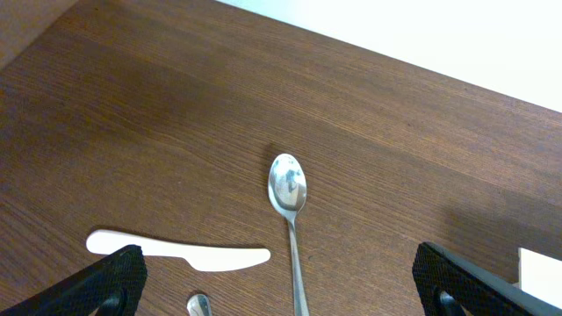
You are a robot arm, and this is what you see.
Query: For the next grasp on the white plastic knife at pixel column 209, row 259, shift left or shift right? Tell me briefly.
Result: Looks like left.
Query: Is the metal spoon at pixel column 285, row 183 within 1.3 inches of the gripper's line of approach? Answer yes or no.
Result: No.
Query: If the gripper moves 20 inches in the direction it points, is it still short of the metal spoon at pixel column 285, row 183, or not? Answer yes or no.
Result: No.
Query: How far above or below the gripper's pointing line does the white plastic knife sit in the in-hand camera? Tell me briefly.
Result: About 5.3 inches down.
